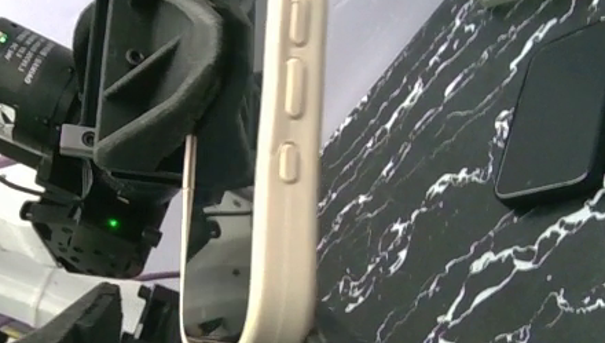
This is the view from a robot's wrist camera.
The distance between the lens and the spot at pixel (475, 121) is 0.545 m.
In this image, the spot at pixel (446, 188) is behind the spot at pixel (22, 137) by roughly 0.235 m.
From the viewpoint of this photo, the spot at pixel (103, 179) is 0.319 m away.
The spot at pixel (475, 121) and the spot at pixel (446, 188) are 0.068 m apart.
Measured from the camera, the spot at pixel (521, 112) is 0.484 m away.
